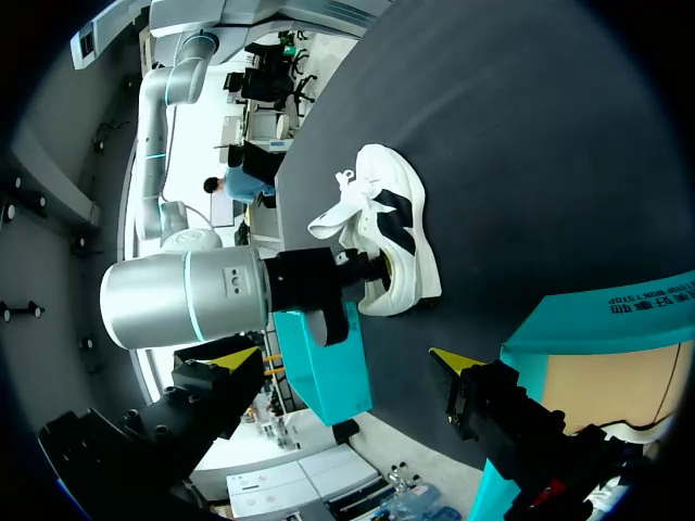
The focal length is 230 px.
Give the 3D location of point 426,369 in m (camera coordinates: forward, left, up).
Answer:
(0.359, -0.143, -0.184)

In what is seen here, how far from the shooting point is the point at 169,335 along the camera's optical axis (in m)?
0.169

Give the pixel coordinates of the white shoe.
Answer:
[396, 232]

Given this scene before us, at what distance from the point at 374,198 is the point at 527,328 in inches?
10.53

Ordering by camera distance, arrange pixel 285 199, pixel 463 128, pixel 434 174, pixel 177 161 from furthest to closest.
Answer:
pixel 177 161 > pixel 285 199 > pixel 434 174 > pixel 463 128

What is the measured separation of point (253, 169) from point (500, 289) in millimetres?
2192

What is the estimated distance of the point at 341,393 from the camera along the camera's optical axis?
491 mm

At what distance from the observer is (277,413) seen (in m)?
2.584

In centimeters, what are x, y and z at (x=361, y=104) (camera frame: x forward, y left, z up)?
(42.7, -3.5, 36.6)

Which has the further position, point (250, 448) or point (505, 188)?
point (250, 448)

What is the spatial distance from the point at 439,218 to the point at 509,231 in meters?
0.113

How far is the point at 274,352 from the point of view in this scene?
3.058 meters

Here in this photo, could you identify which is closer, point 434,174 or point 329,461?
point 434,174

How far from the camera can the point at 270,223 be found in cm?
310.9

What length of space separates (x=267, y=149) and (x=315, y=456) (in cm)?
433.1

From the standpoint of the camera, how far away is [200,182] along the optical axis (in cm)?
275.5

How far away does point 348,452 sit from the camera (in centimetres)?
243.1

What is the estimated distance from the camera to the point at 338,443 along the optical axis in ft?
8.493
